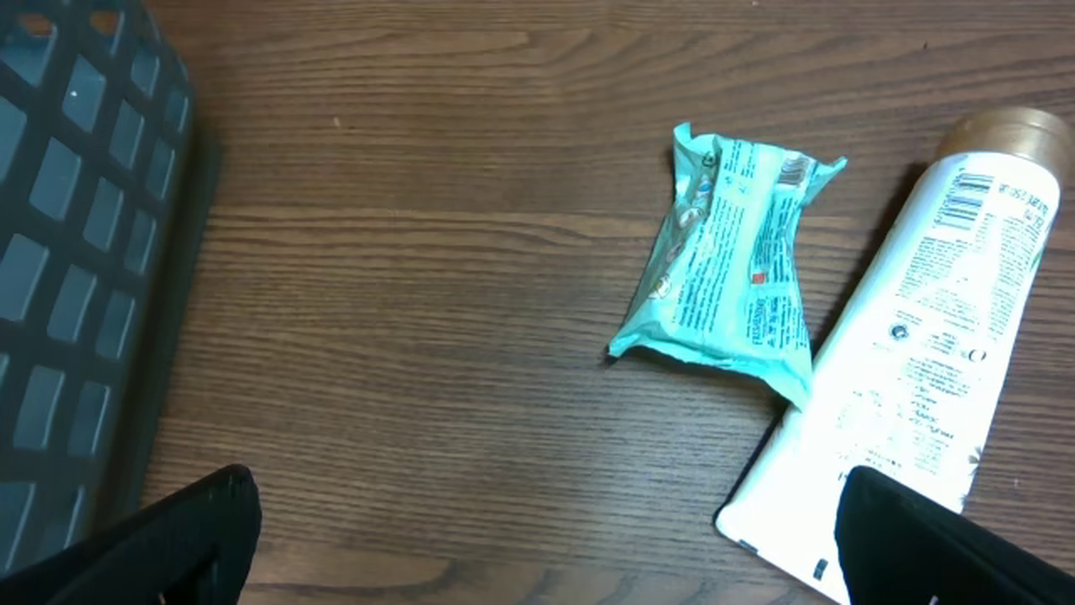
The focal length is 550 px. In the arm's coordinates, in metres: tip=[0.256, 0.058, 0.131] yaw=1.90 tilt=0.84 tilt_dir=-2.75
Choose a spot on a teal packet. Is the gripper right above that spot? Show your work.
Teal packet: pixel (714, 313)
Going straight down, the gripper lands at: (558, 512)
Error right in the image ≈ 0.063 m
Error up in the image ≈ 0.074 m
Image right, in the arm's axes = (cos(yaw), sin(yaw)) = (cos(1.90), sin(1.90)) = (-0.323, 0.946)
Image up, in the arm's axes = (-sin(yaw), cos(yaw)) = (-0.946, -0.323)
Move = error right × image right + error up × image up = 0.063 × (-0.323, 0.946) + 0.074 × (-0.946, -0.323) = (-0.090, 0.036) m
Target = tip + move = (0.256, 0.058) + (-0.090, 0.036) = (0.166, 0.094) m
Distance to move = √((-0.090)² + 0.036²) = 0.097 m
Lined up (within 0.02 m)? 0.097 ≥ 0.02, so no
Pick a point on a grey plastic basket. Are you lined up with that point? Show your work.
Grey plastic basket: pixel (94, 86)
Going straight down, the gripper lands at: (558, 512)
Error right in the image ≈ -0.167 m
Error up in the image ≈ 0.140 m
Image right, in the arm's axes = (cos(yaw), sin(yaw)) = (cos(1.90), sin(1.90)) = (-0.323, 0.946)
Image up, in the arm's axes = (-sin(yaw), cos(yaw)) = (-0.946, -0.323)
Move = error right × image right + error up × image up = -0.167 × (-0.323, 0.946) + 0.140 × (-0.946, -0.323) = (-0.078, -0.203) m
Target = tip + move = (0.256, 0.058) + (-0.078, -0.203) = (0.178, -0.145) m
Distance to move = √((-0.078)² + (-0.203)²) = 0.217 m
Lined up (within 0.02 m)? 0.217 ≥ 0.02, so no
